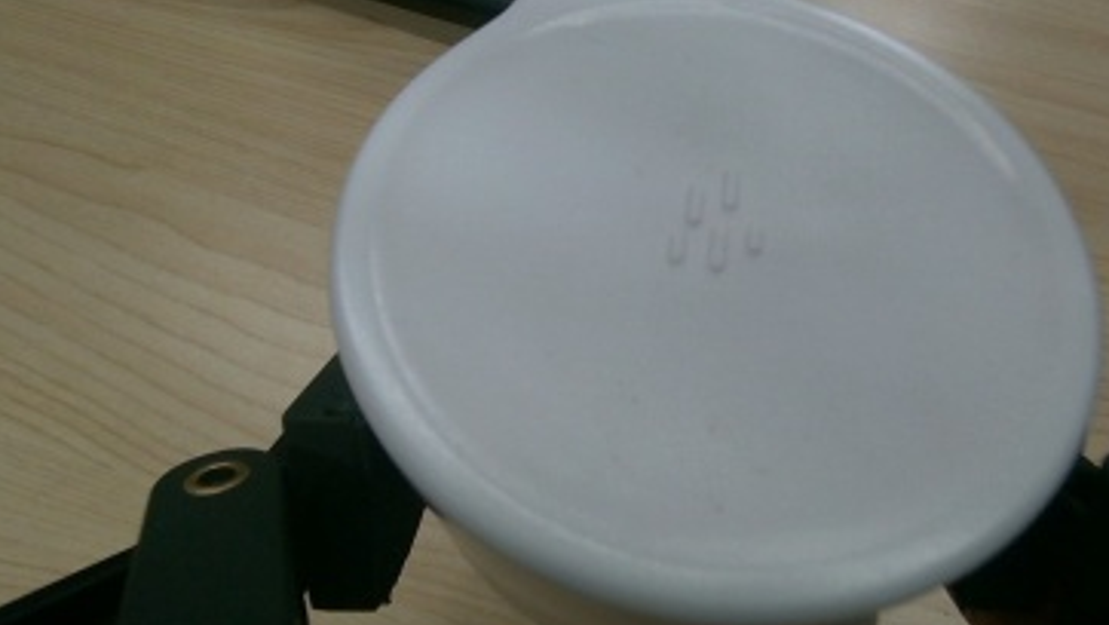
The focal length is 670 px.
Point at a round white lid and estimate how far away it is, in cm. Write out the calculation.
Pixel: (712, 283)
Edges: (438, 59), (975, 565)
Size in pixels = √((975 − 438)² + (565 − 59)²) = 738 px
Physical size ≈ 7.9 cm
Distance = focal length × physical size ÷ size in pixels = 670 × 7.9 ÷ 738 = 7.2 cm
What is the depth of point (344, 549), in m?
0.07
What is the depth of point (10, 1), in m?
0.26
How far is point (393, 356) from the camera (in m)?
0.07
